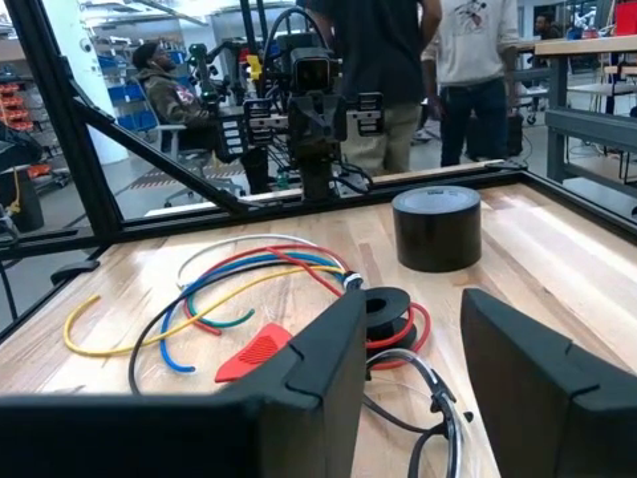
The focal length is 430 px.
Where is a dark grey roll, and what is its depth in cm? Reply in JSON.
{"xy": [435, 211], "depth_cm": 47.5}
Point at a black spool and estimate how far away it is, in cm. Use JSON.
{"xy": [389, 300], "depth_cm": 38.2}
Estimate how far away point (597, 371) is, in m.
0.065
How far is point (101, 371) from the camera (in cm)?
39.2
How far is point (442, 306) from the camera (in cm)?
43.2
